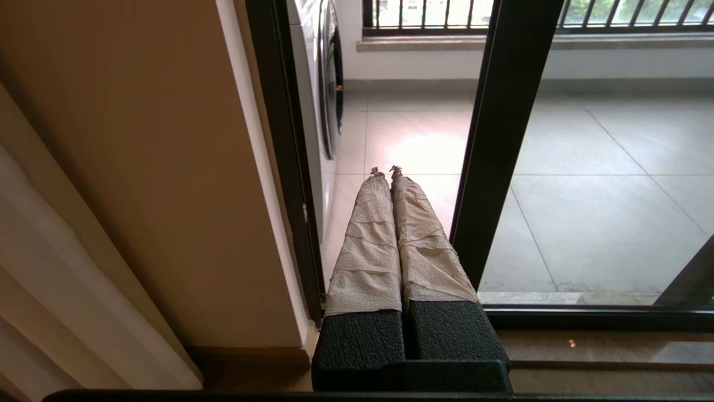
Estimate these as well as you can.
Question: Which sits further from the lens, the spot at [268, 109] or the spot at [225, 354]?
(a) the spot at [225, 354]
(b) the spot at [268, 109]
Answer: a

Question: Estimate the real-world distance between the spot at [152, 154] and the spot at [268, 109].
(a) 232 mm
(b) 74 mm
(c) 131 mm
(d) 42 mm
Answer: a

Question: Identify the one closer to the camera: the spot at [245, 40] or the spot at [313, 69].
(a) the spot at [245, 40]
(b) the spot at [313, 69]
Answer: a

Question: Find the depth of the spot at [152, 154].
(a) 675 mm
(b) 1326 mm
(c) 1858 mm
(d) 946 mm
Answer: a

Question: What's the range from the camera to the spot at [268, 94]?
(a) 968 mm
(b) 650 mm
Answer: b

